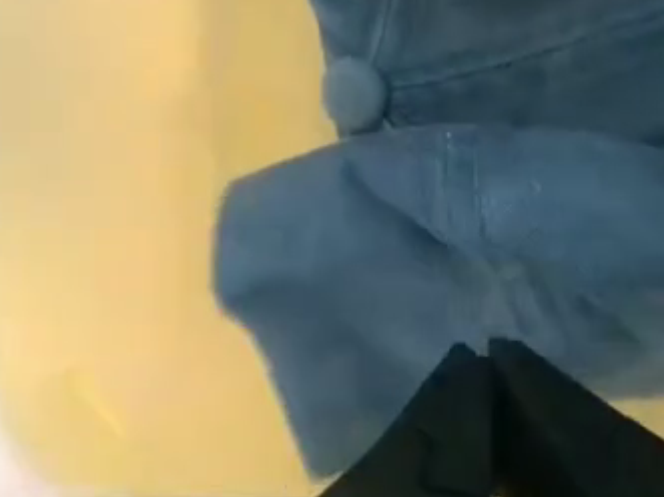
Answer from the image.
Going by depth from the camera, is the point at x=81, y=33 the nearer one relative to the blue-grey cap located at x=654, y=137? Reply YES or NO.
NO

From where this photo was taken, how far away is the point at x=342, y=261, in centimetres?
13.7 cm

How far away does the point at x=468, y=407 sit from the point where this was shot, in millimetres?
77 mm

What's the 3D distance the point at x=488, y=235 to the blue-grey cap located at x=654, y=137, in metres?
0.037 m

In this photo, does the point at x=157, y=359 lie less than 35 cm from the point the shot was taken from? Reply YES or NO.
YES

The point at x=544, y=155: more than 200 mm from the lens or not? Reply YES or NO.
NO

